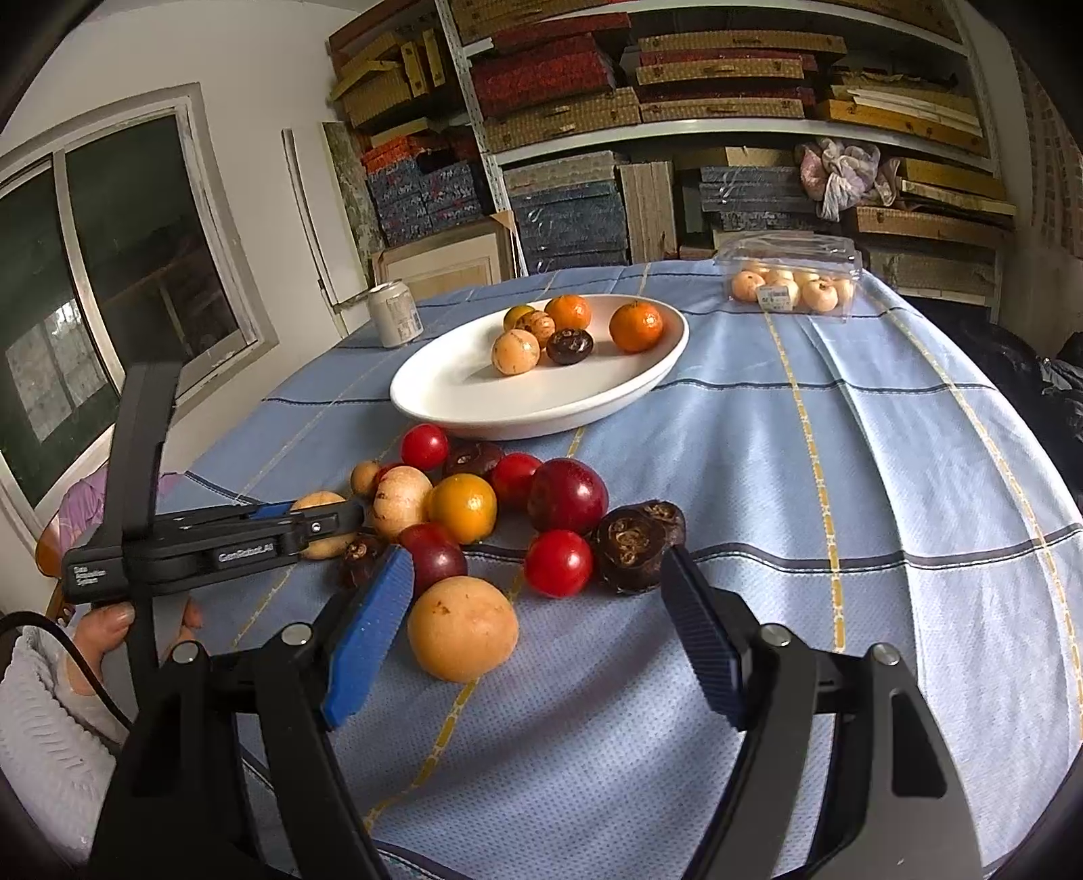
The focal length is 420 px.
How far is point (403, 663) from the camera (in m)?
0.168
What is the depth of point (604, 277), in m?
0.601
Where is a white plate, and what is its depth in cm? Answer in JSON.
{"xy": [449, 383], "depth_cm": 38.4}
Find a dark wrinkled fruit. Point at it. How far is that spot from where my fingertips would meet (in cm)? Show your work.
Where the fingertips would meet: at (538, 560), depth ≈ 12.9 cm
Dark wrinkled fruit: at (566, 346), depth ≈ 35.0 cm
Forward = object depth - fingertip depth = 35.0 - 12.9 = 22.1 cm
Right of the fingertips ≈ 2.5 cm
Down from the fingertips ≈ -12.2 cm
Total distance = sqrt(forward^2 + right^2 + down^2) = sqrt(22.1^2 + 2.5^2 + (-12.2)^2) = 25.4 cm
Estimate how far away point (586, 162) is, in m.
1.147
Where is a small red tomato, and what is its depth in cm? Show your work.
Position in the image: (558, 563)
Opposite edges: (524, 563), (592, 563)
Size in pixels = 592 - 524 = 68 px
True size ≈ 3.0 cm
Distance from the camera = focal length * true size / size in pixels = 420 * 3.0 / 68 = 18.5 cm
